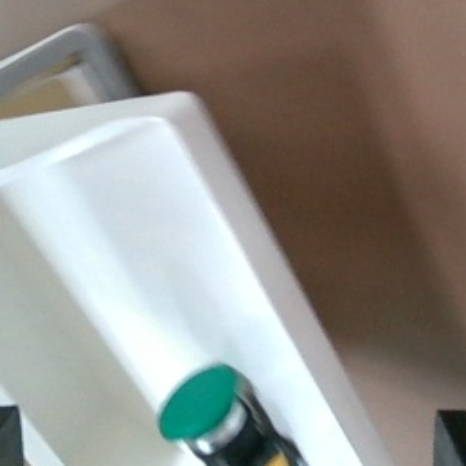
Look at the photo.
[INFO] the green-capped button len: 0.041 m
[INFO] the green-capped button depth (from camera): 0.306 m
